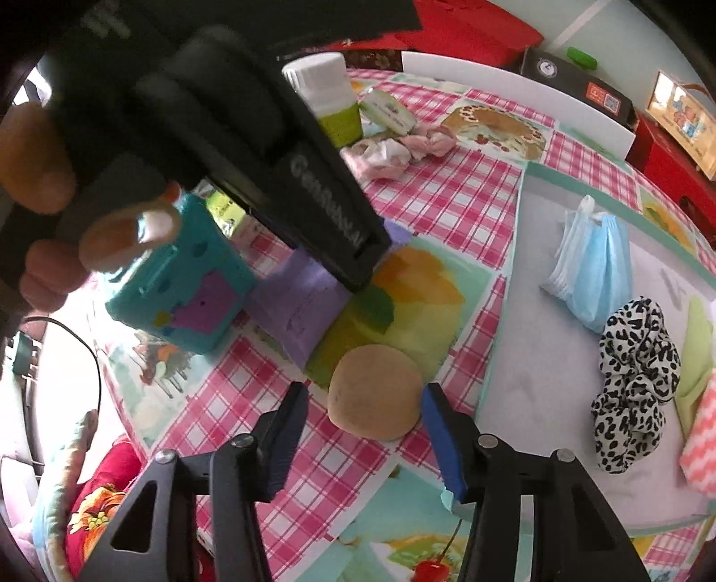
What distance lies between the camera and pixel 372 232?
0.249 feet

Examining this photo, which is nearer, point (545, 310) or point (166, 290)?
point (166, 290)

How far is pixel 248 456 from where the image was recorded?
6.6cm

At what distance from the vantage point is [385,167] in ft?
0.639

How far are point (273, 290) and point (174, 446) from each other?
13.1cm

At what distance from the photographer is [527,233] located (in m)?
0.163

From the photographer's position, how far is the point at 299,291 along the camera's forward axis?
6.17 inches

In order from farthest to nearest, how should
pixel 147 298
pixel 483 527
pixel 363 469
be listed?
pixel 363 469, pixel 147 298, pixel 483 527

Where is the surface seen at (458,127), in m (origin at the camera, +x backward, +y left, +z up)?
(-0.230, -0.102, 0.201)

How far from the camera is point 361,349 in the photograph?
5.55 inches

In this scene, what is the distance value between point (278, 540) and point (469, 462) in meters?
0.125

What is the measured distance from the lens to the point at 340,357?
155mm

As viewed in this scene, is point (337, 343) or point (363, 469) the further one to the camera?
point (337, 343)

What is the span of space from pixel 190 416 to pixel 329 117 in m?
0.246

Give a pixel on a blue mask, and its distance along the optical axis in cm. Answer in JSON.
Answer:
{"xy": [595, 268], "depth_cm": 12.5}

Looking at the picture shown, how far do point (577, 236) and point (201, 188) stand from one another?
1.153 feet

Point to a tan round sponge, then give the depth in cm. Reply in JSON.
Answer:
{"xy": [375, 394], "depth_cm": 12.7}

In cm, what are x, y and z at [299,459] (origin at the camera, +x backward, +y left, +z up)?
(-13.5, 3.5, -7.9)

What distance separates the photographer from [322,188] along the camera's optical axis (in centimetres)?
5.6

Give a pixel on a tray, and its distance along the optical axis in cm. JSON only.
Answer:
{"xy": [551, 358], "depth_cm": 13.0}
